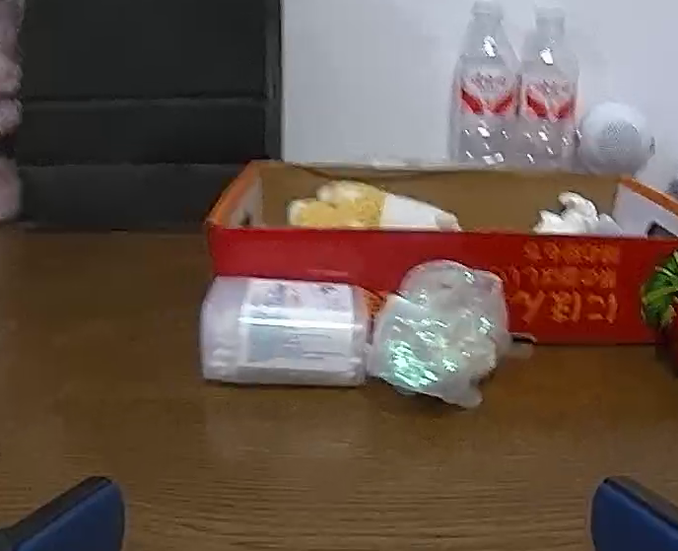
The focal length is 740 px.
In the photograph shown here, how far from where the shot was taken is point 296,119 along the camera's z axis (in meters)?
0.79

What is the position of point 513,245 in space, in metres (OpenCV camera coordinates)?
(0.100, -0.017, 0.415)

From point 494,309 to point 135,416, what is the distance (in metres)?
0.19

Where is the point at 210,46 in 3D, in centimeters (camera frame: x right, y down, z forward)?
(-11.9, -21.1, 65.1)

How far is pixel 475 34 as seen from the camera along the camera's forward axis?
723mm

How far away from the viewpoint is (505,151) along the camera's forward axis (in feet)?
2.44

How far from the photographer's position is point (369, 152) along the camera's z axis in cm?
79.6

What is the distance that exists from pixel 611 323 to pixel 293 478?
0.23 m

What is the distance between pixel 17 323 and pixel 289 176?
27.1cm

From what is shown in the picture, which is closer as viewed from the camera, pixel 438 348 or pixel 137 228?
pixel 438 348

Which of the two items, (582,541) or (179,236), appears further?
(179,236)

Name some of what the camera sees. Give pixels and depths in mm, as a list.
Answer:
- crinkled bag (440,332): 344 mm
- red box (562,293): 425 mm

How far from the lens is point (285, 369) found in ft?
1.21

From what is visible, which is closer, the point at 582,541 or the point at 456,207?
the point at 582,541

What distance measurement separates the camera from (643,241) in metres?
0.41

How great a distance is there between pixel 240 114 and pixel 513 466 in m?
0.46

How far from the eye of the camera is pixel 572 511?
0.906 feet

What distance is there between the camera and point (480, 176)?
63.3cm
